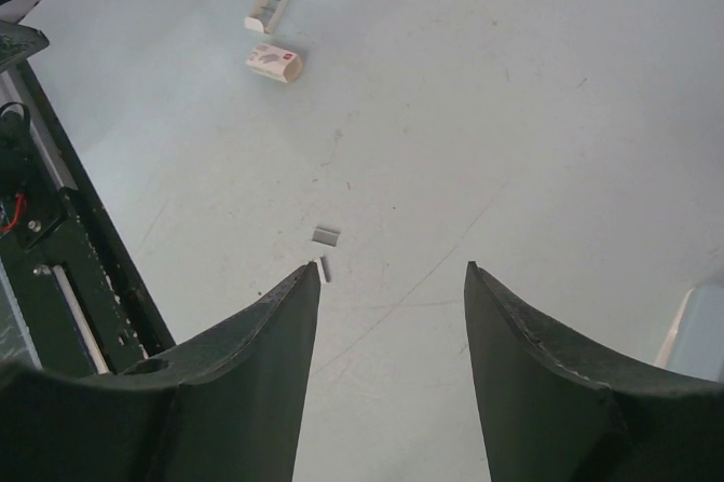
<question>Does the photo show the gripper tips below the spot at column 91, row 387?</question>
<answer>No.</answer>
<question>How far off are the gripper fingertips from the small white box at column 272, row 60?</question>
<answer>The gap is 40.9 centimetres.</answer>
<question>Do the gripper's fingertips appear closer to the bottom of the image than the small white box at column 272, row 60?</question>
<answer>Yes.</answer>
